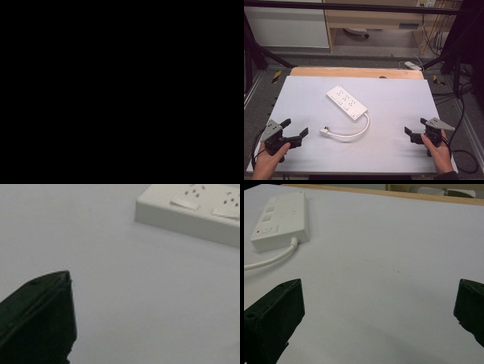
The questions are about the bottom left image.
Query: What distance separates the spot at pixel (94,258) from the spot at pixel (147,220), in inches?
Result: Around 3.0in, point to point.
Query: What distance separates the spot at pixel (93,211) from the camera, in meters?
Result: It's roughly 0.351m from the lens.
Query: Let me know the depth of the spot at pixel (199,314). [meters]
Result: Around 0.231m.
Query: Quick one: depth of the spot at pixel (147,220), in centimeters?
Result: Its depth is about 32.5cm.
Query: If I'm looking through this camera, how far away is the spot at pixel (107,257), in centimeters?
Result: 28.9cm, roughly.
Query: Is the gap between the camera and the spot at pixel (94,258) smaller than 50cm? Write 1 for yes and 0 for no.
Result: 1
